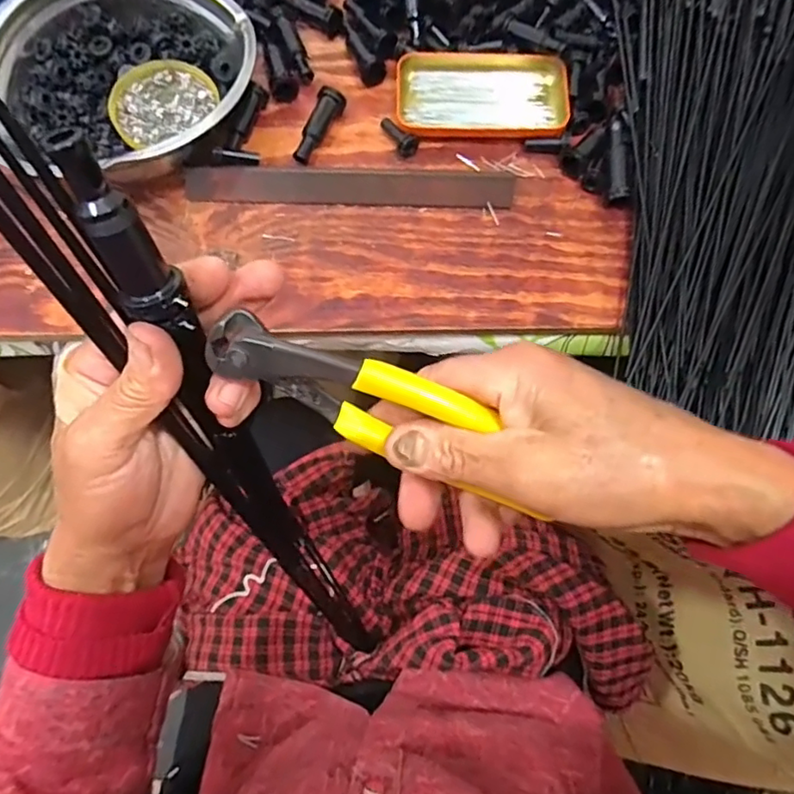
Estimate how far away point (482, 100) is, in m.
0.497
